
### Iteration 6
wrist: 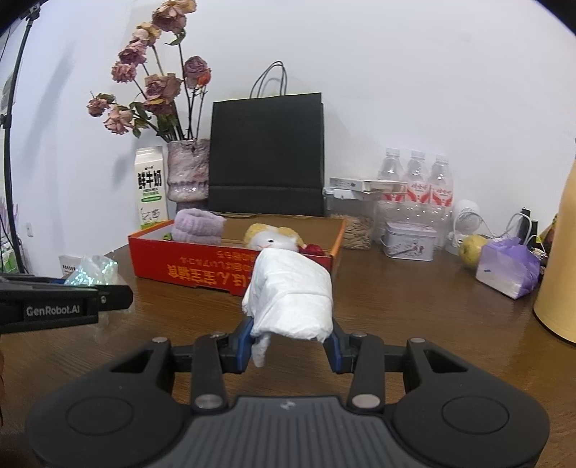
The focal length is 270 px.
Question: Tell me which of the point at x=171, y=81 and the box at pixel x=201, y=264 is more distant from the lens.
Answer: The point at x=171, y=81.

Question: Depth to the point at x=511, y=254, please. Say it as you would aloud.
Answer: Thirty-three centimetres.

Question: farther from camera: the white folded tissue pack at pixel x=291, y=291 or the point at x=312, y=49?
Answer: The point at x=312, y=49.

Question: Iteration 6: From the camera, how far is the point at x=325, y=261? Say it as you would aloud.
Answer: Thirty centimetres.

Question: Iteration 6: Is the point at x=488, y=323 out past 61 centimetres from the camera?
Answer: No.


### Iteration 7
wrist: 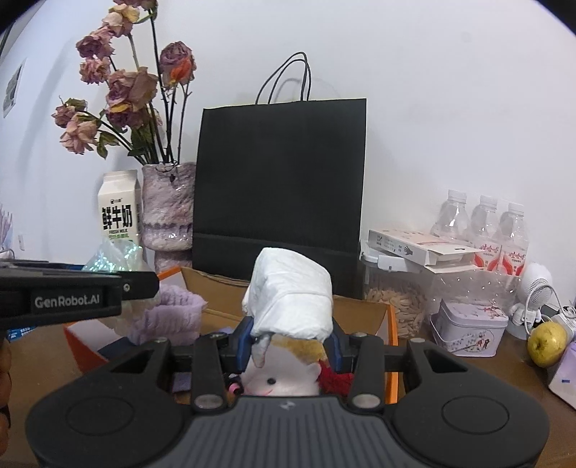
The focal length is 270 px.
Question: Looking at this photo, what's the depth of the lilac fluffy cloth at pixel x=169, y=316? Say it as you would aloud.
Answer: Twenty-four centimetres.

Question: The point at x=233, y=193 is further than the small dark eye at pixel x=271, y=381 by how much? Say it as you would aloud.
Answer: Eighteen centimetres.

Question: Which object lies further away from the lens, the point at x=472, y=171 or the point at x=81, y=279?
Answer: The point at x=472, y=171.


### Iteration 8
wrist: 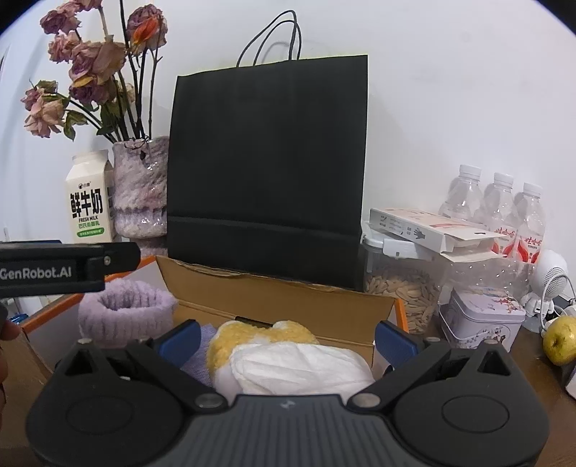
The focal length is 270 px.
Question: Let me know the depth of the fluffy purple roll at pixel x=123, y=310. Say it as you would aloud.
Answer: Nineteen centimetres.

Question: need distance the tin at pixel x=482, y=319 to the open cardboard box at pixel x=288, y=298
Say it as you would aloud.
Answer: Twenty-four centimetres.

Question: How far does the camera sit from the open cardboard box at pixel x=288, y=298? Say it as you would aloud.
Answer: Thirty centimetres.


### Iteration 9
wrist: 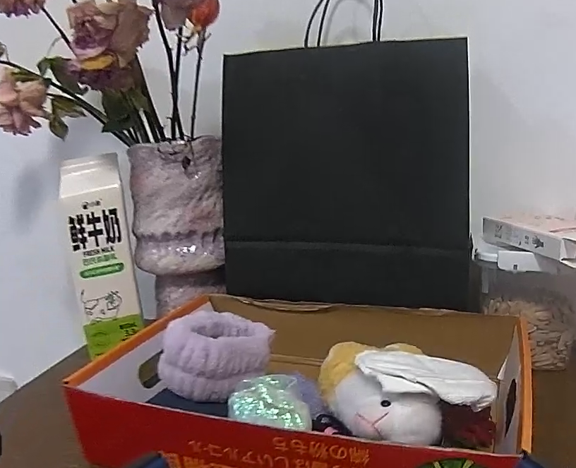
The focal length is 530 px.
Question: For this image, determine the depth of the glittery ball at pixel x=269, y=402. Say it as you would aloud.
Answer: Thirty-four centimetres.

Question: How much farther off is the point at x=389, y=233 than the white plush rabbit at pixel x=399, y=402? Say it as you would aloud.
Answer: Eighteen centimetres.

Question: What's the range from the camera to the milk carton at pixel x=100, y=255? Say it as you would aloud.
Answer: Fifty-six centimetres.

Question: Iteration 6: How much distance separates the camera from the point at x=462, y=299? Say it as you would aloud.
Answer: Thirty-five centimetres.

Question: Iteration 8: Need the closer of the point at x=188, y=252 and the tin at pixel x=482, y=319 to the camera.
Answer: The tin at pixel x=482, y=319.

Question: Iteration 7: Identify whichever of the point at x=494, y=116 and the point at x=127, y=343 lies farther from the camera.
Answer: The point at x=494, y=116.

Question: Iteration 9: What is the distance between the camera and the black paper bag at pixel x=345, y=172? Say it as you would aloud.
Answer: Fifty centimetres.

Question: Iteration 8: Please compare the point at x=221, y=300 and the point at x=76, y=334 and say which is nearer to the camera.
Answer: The point at x=76, y=334.

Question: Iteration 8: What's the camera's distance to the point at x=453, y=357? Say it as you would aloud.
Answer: Seven centimetres.

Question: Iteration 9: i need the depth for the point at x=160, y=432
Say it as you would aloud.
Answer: Thirty-three centimetres.

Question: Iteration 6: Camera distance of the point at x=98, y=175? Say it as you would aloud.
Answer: Seventy-six centimetres.

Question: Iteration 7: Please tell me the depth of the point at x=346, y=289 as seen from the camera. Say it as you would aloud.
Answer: Thirty-five centimetres.

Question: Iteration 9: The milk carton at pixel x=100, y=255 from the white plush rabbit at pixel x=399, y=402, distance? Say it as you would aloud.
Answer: Thirty-eight centimetres.

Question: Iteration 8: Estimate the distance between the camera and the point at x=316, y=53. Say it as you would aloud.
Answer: Thirty-two centimetres.

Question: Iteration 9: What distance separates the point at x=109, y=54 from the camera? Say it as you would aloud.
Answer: Forty-seven centimetres.

